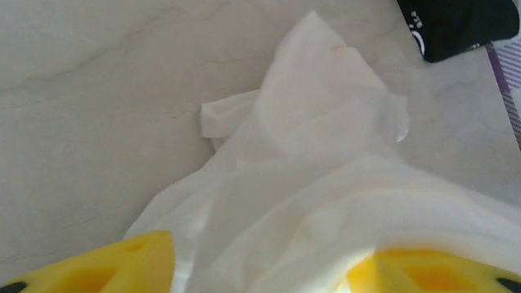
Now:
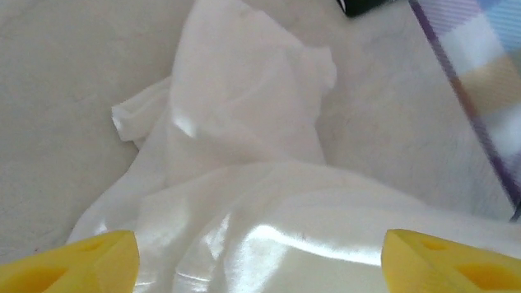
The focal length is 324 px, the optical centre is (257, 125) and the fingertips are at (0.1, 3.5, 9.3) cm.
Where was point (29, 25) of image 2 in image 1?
[144, 41]
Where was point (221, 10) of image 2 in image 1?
[318, 39]
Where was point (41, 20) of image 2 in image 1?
[154, 37]
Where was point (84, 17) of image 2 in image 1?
[190, 37]
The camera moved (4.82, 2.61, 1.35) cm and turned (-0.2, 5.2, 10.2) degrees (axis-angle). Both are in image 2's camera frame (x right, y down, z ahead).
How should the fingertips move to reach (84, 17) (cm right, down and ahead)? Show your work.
Match in image 1: (190, 37)
Lens distortion: small
With the camera's turn undone = (190, 37) rotated by (0.2, -5.2, -10.2) degrees = (144, 50)
Parallax in x = 144 - 84 = 60 px
Pixels from centre = 144 - 257 = -113 px
Depth = (focal length * move right - pixels from centre * move ahead) / parallax = (324 * 4.82 - (-113) * 1.35) / 60 = (1561.68 - (-152.55)) / 60 = 1714.23 / 60 = 28.6 cm
Right of the camera: about -15.5 cm
Down from the camera: about -9.6 cm
Offset = (right, down, depth) - fingertips = (-15.5, -9.6, 28.6) - (0.1, 3.5, 9.3) = (-15.6, -13.1, 19.3) cm
Between the fingers? no
